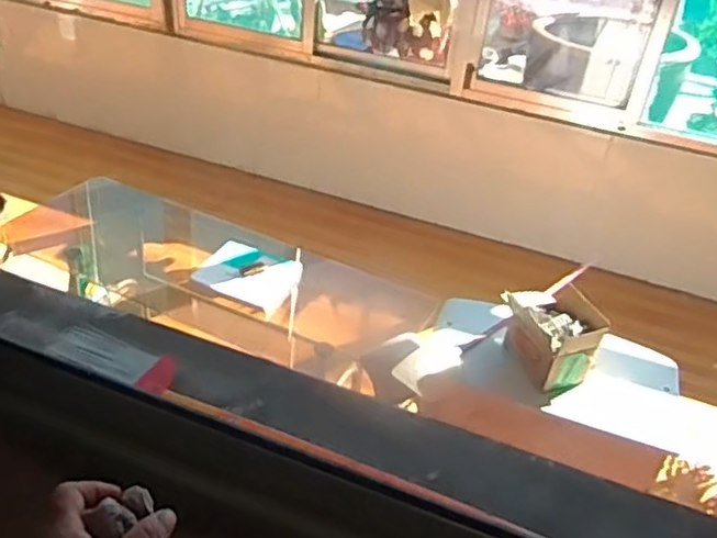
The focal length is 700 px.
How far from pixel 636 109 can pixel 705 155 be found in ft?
0.998

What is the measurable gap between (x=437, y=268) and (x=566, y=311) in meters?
1.394

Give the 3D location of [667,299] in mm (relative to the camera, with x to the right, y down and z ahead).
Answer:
(1100, 108, 2538)

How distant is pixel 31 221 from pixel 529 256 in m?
1.887

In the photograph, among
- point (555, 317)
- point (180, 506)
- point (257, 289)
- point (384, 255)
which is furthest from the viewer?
point (384, 255)

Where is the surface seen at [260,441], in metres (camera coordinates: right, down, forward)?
(-0.101, 0.179, 0.722)

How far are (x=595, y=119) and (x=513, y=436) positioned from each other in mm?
1571

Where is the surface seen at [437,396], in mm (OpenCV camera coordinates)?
(147, 238, 1308)

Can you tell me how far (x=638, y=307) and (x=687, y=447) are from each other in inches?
26.12

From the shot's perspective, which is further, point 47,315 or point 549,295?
point 549,295

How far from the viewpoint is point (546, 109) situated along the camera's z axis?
275.2cm

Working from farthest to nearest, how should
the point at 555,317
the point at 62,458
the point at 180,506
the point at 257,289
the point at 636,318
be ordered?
the point at 636,318, the point at 257,289, the point at 555,317, the point at 62,458, the point at 180,506

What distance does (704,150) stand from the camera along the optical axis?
254.9cm

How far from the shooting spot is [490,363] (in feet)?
4.632

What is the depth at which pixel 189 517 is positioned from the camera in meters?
0.726

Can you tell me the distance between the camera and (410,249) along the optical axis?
282.1 cm

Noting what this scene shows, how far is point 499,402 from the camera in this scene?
1.332 m

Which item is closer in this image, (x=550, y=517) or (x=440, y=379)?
(x=550, y=517)

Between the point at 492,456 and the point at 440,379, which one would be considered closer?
the point at 492,456

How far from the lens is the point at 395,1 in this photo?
2775 millimetres

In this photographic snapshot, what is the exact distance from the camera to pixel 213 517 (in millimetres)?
729

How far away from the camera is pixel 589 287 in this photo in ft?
8.498

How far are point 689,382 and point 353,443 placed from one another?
1.793 meters
